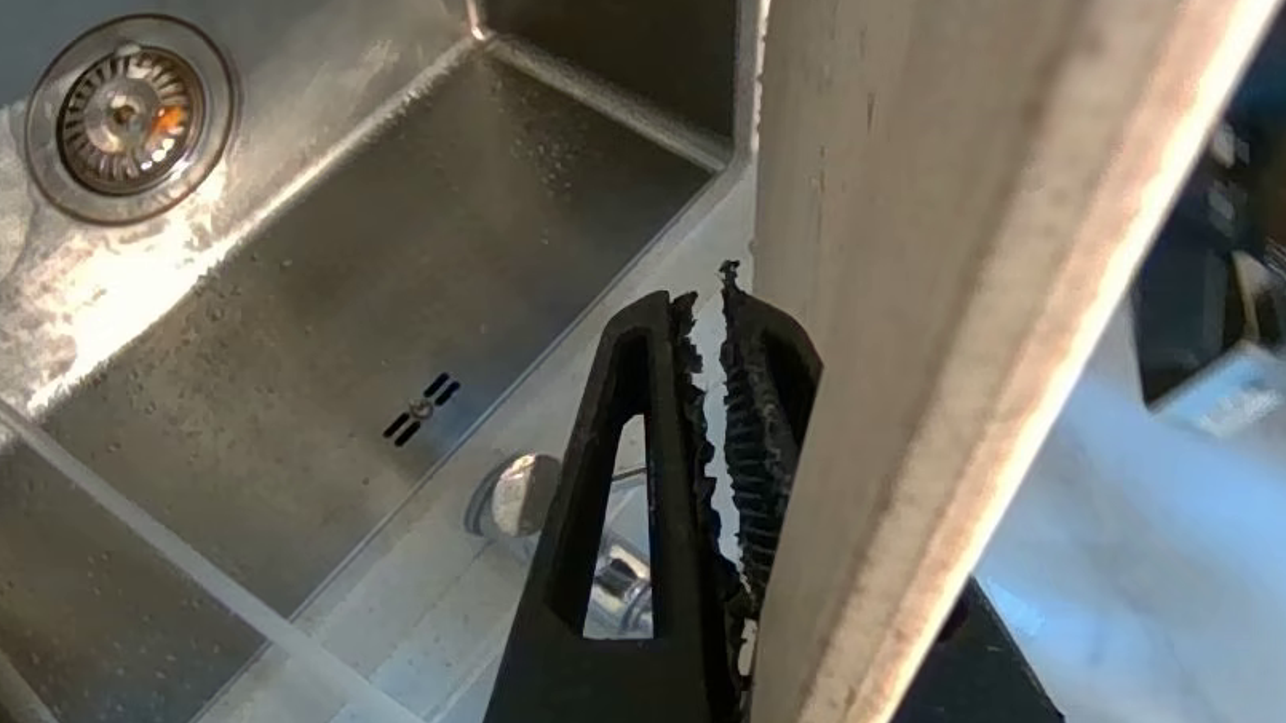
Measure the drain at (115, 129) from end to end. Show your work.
Physical size ~ 11.6 cm
Opposite edges: (43, 190), (214, 48)
Size in the image = sqrt((214 - 43)**2 + (190 - 48)**2) = 222 px
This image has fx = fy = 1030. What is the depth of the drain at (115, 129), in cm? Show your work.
Distance = focal length * physical size / size in the image = 1030 * 11.6 / 222 = 53.8 cm
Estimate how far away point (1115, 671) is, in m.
0.577
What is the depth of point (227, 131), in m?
0.586
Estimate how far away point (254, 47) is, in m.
0.572
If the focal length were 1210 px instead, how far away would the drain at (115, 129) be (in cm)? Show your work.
Distance = focal length * physical size / size in the image = 1210 * 11.6 / 222 = 63.2 cm
